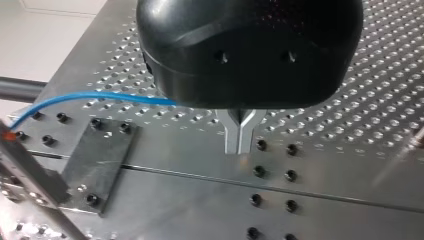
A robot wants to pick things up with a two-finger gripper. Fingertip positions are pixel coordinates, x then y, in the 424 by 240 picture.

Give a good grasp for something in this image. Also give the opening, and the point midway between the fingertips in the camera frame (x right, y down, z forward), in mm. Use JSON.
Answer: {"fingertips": [[95, 119], [102, 83]], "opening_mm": 53, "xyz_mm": [-127, -29, 336]}

